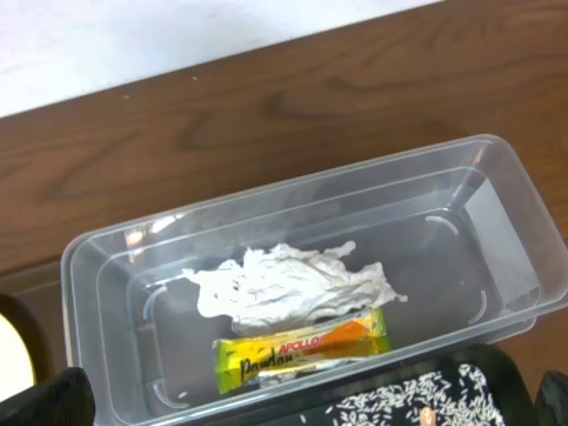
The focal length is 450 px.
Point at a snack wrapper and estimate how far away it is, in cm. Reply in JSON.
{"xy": [309, 349], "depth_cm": 34.3}
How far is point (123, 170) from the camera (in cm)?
43.4
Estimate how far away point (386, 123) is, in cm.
45.2
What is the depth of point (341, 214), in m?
0.373
